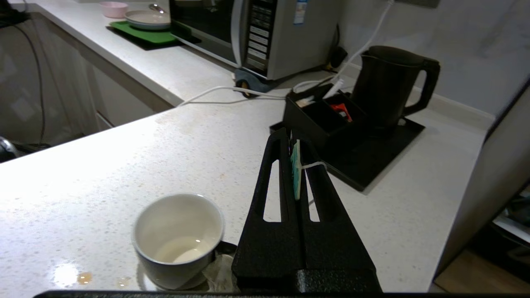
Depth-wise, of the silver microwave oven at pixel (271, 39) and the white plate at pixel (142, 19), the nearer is the silver microwave oven.
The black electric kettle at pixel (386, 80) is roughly 18.5 centimeters across.
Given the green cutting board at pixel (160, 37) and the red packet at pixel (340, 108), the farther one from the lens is the green cutting board.
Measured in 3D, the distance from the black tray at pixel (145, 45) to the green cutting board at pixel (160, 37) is 6.2 centimeters.
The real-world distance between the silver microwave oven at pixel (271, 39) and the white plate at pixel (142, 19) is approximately 64.0 centimeters.
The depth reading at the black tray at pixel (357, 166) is 54.9 centimeters.
